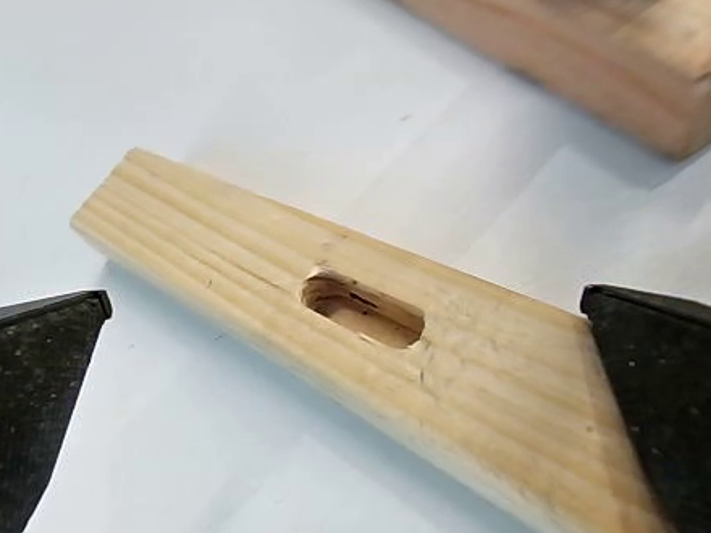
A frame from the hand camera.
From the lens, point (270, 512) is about 11 centimeters away.
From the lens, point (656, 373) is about 8 centimeters away.
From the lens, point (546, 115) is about 14 centimeters away.
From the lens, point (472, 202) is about 13 centimeters away.
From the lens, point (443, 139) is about 14 centimeters away.
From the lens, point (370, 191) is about 14 centimeters away.
